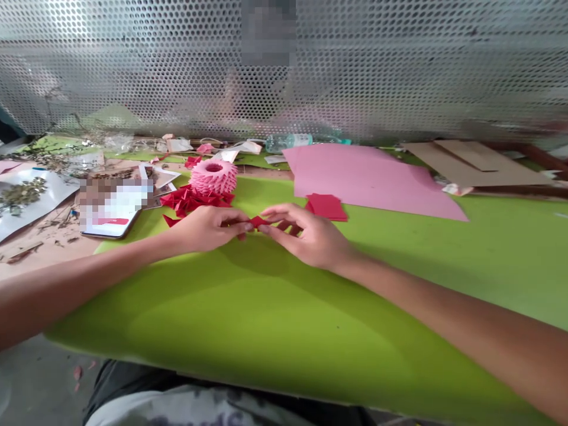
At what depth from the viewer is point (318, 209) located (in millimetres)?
400

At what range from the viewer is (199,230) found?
8.28 inches

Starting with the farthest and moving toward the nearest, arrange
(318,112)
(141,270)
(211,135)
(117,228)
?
(318,112) > (211,135) > (117,228) > (141,270)

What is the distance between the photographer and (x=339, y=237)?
0.278 m

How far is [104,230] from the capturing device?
8.74 inches

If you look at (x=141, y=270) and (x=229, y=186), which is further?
(x=229, y=186)

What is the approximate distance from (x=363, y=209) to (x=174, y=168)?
0.424 m

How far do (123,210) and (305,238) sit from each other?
296 millimetres

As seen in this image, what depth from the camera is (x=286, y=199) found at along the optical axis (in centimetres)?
41.0

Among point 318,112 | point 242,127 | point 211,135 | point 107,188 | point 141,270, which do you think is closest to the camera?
point 141,270

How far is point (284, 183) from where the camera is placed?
17.77 inches

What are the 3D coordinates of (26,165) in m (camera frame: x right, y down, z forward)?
(-0.609, -0.158, 0.268)

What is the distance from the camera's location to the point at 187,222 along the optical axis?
21.8cm

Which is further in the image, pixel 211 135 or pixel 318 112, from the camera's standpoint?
pixel 318 112

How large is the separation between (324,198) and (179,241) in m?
0.315

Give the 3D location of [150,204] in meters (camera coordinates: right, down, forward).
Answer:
(-0.244, -0.022, 0.299)

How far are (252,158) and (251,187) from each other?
0.138m

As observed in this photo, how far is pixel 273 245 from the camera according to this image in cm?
29.4

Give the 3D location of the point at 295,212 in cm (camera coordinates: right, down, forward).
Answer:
(1.2, -0.1, 26.8)

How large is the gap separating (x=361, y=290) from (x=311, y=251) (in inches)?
3.91

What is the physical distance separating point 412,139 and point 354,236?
19.48 inches

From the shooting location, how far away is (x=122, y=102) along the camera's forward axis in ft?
1.984

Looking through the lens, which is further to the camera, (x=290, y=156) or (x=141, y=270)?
(x=290, y=156)
